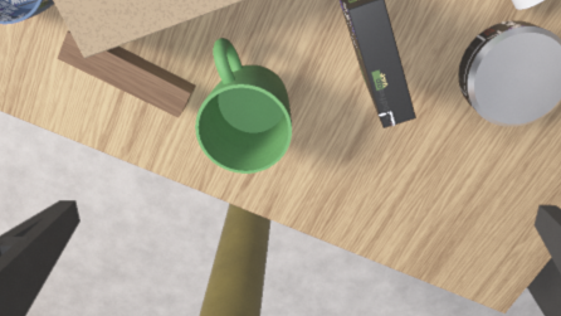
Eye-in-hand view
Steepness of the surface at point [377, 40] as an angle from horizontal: 0 deg
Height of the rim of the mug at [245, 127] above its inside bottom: 6.7 cm
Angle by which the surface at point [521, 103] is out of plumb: 90 deg
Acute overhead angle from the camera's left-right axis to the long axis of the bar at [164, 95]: 28 deg
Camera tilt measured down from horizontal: 64 deg
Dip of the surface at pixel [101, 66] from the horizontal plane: 0 deg
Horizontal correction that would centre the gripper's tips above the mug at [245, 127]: 9.2 cm
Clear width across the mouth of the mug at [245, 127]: 6.8 cm
